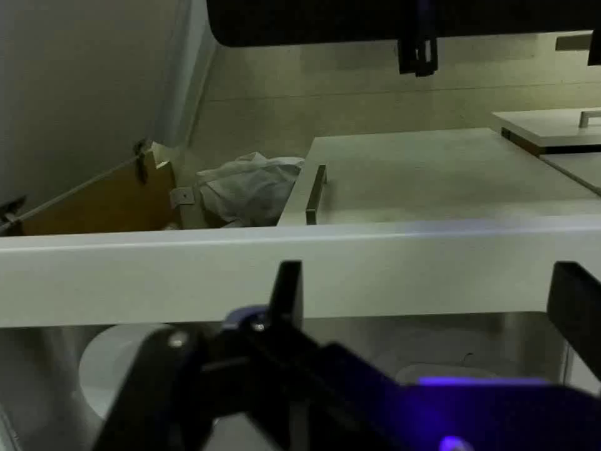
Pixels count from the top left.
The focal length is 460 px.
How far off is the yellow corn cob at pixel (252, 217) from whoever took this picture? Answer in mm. Not found.
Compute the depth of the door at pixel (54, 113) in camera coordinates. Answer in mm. 778 mm.
